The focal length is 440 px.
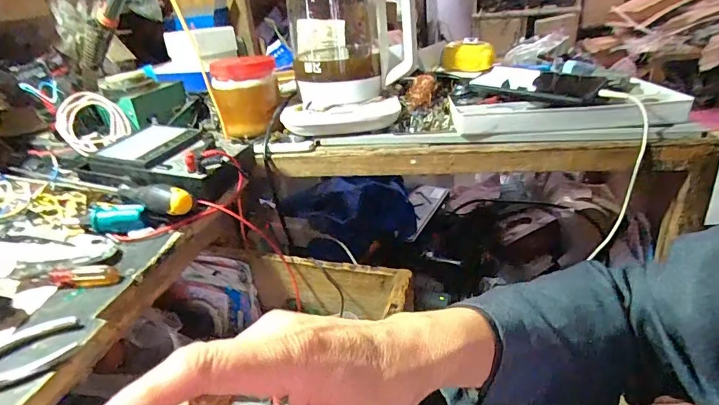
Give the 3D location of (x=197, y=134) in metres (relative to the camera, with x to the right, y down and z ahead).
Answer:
(-0.208, -0.087, 0.562)

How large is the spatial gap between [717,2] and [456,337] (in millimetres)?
2662

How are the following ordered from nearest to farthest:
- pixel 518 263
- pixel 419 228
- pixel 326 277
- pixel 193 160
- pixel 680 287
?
pixel 680 287 → pixel 193 160 → pixel 326 277 → pixel 518 263 → pixel 419 228

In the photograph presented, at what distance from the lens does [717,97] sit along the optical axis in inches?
77.80

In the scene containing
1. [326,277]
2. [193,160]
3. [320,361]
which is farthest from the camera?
[326,277]

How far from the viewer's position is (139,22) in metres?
0.912

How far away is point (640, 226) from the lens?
0.653 m

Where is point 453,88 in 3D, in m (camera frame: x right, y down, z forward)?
(0.134, -0.163, 0.626)

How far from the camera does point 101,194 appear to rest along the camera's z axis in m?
0.522

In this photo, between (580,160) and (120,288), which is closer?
(120,288)

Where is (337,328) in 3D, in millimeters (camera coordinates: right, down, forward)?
(-12, 66, 229)

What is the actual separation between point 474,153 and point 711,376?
1.047 feet

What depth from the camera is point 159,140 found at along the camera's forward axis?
0.579 meters

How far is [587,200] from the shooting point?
79.4 centimetres

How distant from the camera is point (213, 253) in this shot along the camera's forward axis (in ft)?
1.822

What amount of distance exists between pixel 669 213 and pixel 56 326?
0.652m

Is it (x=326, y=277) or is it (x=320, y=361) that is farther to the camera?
(x=326, y=277)

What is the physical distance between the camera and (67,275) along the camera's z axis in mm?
382

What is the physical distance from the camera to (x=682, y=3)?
7.412 feet

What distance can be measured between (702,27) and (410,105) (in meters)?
2.161

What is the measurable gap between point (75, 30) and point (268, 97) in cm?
33.9

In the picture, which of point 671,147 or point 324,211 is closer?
point 671,147

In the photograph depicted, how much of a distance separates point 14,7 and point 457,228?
32.19 inches
